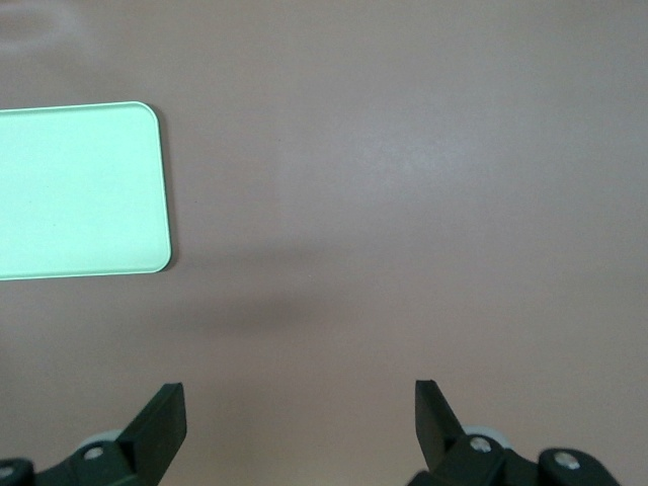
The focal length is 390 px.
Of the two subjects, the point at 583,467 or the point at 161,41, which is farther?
the point at 161,41

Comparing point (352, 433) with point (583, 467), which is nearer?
point (583, 467)

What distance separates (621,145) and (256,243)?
1.881 ft

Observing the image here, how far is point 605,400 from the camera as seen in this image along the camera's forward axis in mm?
630

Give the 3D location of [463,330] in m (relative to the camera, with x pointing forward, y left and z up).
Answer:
(0.625, -0.219, -0.138)

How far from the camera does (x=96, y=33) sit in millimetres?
590

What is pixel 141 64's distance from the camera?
1.947 feet

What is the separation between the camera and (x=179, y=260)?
0.63 m

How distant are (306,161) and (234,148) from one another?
113mm

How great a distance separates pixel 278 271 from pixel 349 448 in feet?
1.06

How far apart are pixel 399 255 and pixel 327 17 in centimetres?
37.3

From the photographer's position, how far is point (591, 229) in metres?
0.60

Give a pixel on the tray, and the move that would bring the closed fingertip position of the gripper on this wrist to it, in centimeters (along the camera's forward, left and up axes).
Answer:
(82, 193), offset (45.2, 37.6, 14.0)

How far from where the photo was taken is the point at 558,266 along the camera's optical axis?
1.994 ft

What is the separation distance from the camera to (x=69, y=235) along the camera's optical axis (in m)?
0.62

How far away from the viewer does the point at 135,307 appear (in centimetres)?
64.0

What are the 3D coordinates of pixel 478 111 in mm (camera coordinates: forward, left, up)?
(585, -228, 199)

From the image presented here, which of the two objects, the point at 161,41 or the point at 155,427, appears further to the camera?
the point at 161,41
